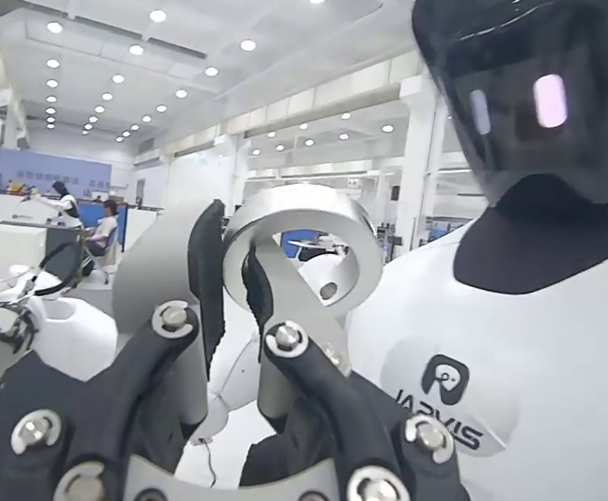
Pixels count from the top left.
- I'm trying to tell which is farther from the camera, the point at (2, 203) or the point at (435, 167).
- The point at (435, 167).
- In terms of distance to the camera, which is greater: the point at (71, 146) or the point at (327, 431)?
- The point at (71, 146).
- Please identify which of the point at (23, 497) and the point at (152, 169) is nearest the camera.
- The point at (23, 497).
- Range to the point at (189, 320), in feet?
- Around 0.3 feet.
